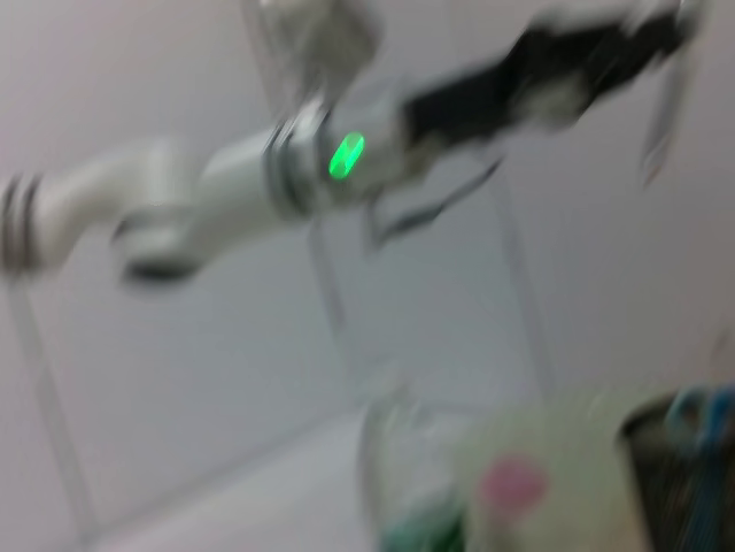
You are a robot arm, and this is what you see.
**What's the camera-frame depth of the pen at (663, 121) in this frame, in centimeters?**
The pen at (663, 121) sits about 56.2 centimeters away.

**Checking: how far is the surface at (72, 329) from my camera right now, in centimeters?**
Looks like 88.5 centimeters.

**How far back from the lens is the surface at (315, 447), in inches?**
I'd say 39.5 inches.

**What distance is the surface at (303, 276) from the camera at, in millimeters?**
Roughly 1059 millimeters.

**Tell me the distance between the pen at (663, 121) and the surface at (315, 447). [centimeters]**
I get 65.8 centimeters.

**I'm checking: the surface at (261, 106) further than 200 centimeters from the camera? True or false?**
false

